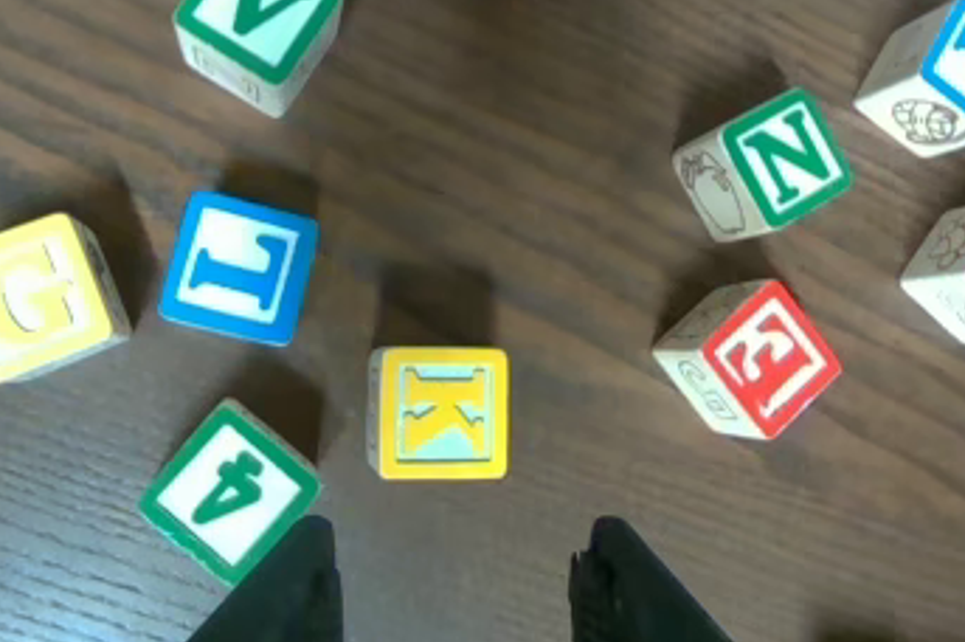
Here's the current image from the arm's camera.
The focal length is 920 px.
Query: Should a rope on the blue block at column 240, row 263 be pulled rightwards to centre it in the frame?
Result: yes
Query: Bucketing x into two bins where bin 0 is the right half, which does the butterfly block at column 234, row 488 fall in, column 0 or column 1?
Result: column 1
Query: Using top-left origin pixel coordinates, which of the blue block at column 240, row 263 or the butterfly block at column 234, row 488 has the maximum vertical coordinate?
Result: the butterfly block
